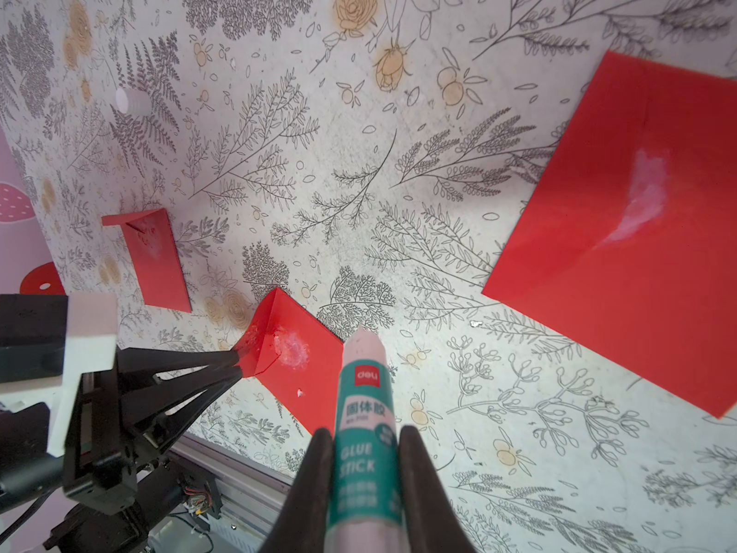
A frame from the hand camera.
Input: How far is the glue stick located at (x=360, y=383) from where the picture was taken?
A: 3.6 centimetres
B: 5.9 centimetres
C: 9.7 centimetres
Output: C
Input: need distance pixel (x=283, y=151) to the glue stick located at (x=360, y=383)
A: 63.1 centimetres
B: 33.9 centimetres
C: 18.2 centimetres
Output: C
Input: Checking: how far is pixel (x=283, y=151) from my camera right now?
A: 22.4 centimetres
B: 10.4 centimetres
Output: A
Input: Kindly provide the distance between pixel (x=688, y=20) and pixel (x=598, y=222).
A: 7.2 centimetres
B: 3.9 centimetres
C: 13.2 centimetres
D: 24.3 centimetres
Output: A
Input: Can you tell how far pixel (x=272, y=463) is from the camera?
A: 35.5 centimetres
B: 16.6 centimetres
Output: A
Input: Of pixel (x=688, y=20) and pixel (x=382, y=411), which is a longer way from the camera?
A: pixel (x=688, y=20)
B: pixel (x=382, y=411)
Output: A
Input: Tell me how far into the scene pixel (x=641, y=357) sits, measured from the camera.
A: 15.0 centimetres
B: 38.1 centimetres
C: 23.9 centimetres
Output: A
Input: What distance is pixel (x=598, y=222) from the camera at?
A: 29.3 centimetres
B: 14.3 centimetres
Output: B
